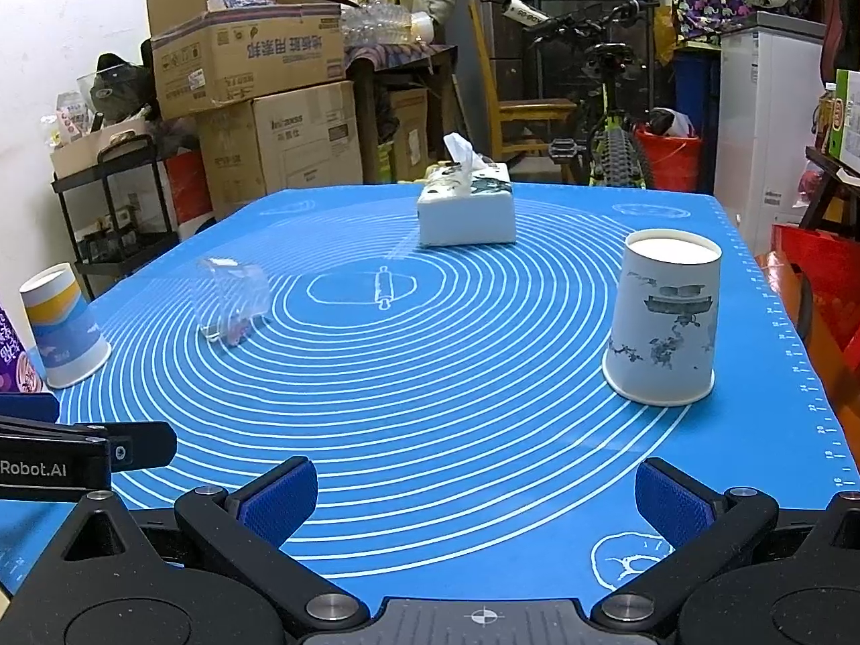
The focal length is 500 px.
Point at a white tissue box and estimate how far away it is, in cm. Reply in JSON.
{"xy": [457, 212], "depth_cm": 45.4}
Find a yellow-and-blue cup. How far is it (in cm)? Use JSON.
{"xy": [74, 348], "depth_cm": 30.1}
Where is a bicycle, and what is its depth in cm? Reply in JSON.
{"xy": [617, 158], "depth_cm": 80.6}
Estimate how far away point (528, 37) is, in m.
1.270
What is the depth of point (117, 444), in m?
0.145
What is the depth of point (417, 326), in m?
0.347
